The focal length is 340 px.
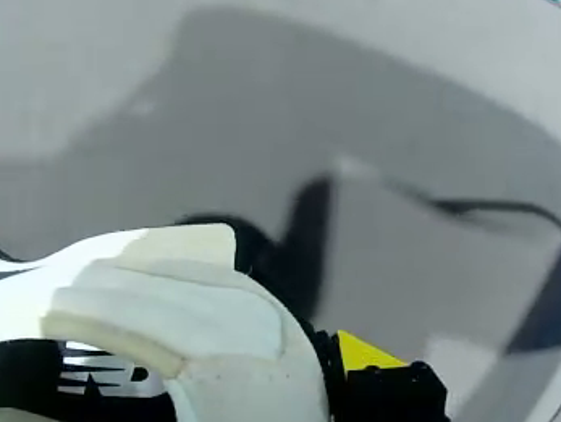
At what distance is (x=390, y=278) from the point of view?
0.19 meters

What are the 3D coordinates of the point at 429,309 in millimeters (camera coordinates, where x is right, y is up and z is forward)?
(95, -64, 199)

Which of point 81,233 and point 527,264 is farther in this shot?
point 527,264

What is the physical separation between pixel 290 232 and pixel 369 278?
0.06 m

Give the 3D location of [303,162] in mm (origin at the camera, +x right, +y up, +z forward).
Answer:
(12, 27, 188)

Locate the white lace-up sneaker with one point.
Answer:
(225,374)

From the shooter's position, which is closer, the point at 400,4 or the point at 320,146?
the point at 320,146

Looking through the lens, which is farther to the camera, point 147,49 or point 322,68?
point 322,68

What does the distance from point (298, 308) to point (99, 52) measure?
18.7cm

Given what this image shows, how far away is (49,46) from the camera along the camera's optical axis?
15.8cm

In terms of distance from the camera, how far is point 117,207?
16.3 cm

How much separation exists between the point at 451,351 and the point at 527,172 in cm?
16.3

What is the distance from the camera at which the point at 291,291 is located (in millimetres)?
181

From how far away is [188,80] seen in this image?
0.18 metres

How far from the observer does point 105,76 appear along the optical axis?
0.17 metres

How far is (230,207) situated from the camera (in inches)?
6.97

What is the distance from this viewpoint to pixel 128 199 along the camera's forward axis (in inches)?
6.50

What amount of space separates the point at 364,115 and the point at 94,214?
6.48 inches
